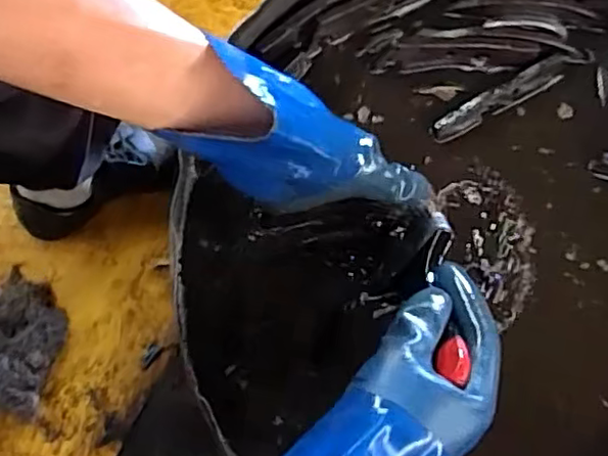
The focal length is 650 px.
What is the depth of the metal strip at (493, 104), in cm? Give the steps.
Edge pixels: (433, 134), (570, 61)
Physical span: about 13.4 cm
Span in pixels = sqrt((570 - 433)^2 + (134 - 61)^2) = 155 px
Depth = focal length * physical span / span in pixels = 650 * 13.4 / 155 = 56.2 cm
